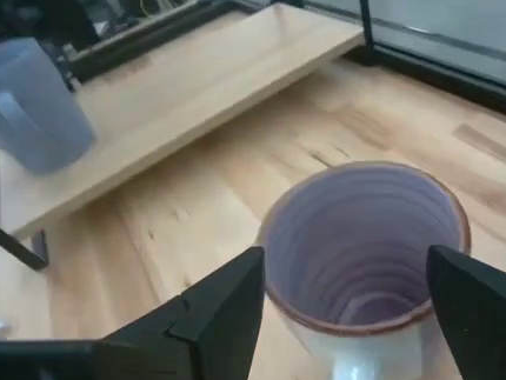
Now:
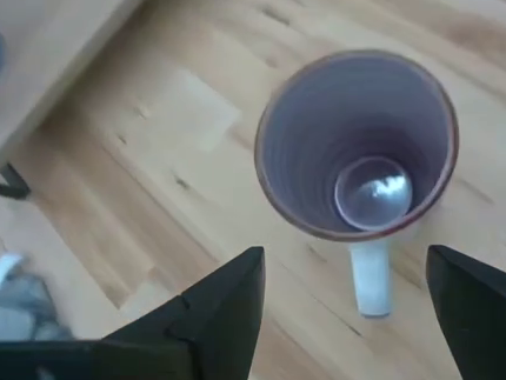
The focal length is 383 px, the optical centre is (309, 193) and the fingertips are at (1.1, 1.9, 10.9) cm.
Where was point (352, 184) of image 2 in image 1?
[361, 317]
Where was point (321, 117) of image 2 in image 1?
[339, 224]
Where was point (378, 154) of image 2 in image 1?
[392, 291]
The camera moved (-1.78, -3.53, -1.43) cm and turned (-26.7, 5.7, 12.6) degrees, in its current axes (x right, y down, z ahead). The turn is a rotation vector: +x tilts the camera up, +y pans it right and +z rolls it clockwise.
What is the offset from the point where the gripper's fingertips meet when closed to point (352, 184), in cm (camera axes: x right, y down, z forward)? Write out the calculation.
Match in image 1: (361, 317)
Lens distortion: small
Without the rotation = (361, 317) rotated by (26.7, -5.7, -12.6) degrees = (326, 125)
Disparity in y = 125 - 184 = -59 px
Pixels from centre = 125 - 193 = -68 px
Depth = (focal length * move down - pixels from centre * move ahead) / disparity = (383 * (-3.53) - (-68) * (-1.43)) / (-59) = (-1351.99 - 97.24) / (-59) = -1449.23 / (-59) = 24.6 cm
Right of the camera = (x - centre x) * depth / focal length = (352 - 309) * 24.6 / 383 = 2.8 cm
Down from the camera = (y - centre y) * depth / focal length = (184 - 193) * 24.6 / 383 = -0.6 cm
From the fingertips = (right, down, depth) - fingertips = (2.8, -0.6, 24.6) - (1.1, 1.9, 10.9) = (1.7, -2.5, 13.7) cm
Between the fingers? no
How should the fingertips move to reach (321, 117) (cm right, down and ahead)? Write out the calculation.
Match in image 1: (339, 224)
Lens distortion: small
Without the rotation = (339, 224) rotated by (26.7, -5.7, -12.6) degrees = (287, 36)
Disparity in y = 36 - 117 = -81 px
Pixels from centre = 36 - 193 = -157 px
Depth = (focal length * move down - pixels from centre * move ahead) / disparity = (383 * (-3.53) - (-157) * (-1.43)) / (-81) = (-1351.99 - 224.51) / (-81) = -1576.5 / (-81) = 19.5 cm
Right of the camera = (x - centre x) * depth / focal length = (321 - 309) * 19.5 / 383 = 0.6 cm
Down from the camera = (y - centre y) * depth / focal length = (117 - 193) * 19.5 / 383 = -3.9 cm
From the fingertips = (right, down, depth) - fingertips = (0.6, -3.9, 19.5) - (1.1, 1.9, 10.9) = (-0.5, -5.8, 8.6) cm
Between the fingers? no
